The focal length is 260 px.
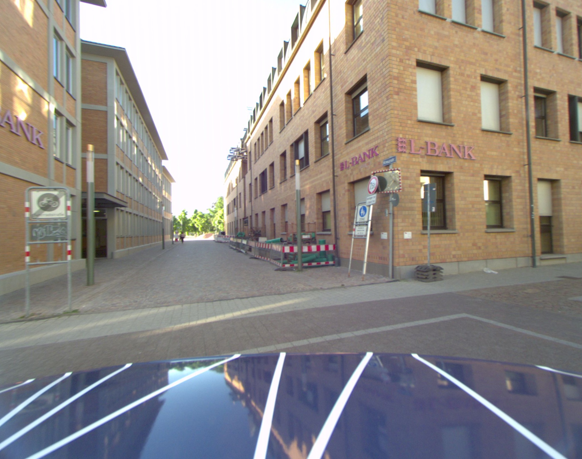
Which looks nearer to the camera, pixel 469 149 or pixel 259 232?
pixel 469 149

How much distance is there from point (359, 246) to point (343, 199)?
217 cm

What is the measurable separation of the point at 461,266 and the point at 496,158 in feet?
14.3

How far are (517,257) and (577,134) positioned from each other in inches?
264

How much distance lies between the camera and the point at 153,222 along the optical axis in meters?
31.5

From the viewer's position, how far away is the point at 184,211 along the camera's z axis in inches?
3091

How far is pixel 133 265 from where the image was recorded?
13.8 metres

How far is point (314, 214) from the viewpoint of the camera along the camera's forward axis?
44.6ft

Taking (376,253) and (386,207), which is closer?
(386,207)

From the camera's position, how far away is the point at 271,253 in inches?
522

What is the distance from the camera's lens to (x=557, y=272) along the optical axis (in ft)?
31.7

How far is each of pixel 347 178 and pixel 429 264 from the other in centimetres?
444

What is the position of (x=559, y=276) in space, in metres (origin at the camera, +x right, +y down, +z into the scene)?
(9.16, 1.59, 9.11)

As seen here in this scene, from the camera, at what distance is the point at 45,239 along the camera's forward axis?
915 centimetres

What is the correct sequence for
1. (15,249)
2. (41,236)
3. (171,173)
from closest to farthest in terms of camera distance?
(15,249) < (41,236) < (171,173)

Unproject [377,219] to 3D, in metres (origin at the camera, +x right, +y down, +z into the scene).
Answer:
(2.95, -0.35, 8.90)

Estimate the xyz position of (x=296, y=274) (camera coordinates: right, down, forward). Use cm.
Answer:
(22, 178, 1015)

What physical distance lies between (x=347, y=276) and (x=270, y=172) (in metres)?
14.5

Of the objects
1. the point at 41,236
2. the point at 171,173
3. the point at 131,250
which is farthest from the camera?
the point at 171,173

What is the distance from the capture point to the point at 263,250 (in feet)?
50.7

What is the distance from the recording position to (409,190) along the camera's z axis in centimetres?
829

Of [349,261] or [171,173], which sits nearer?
[349,261]

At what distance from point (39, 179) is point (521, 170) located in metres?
17.9
